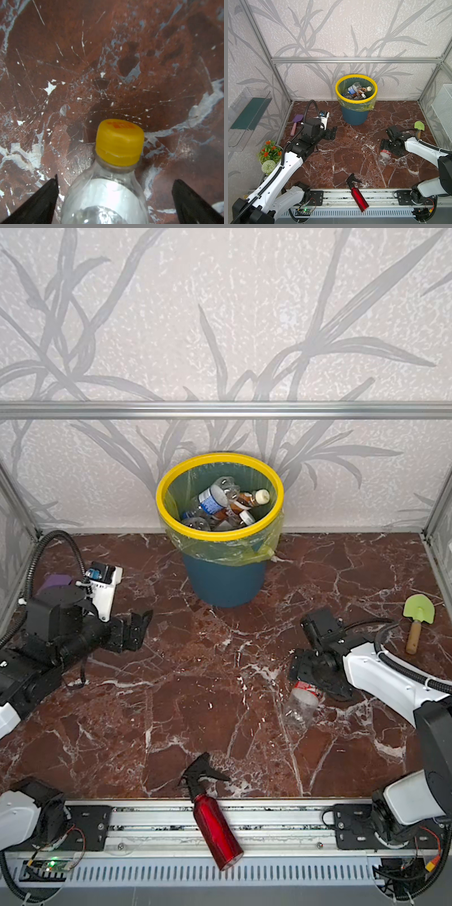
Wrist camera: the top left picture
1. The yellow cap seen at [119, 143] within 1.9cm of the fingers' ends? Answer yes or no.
No.
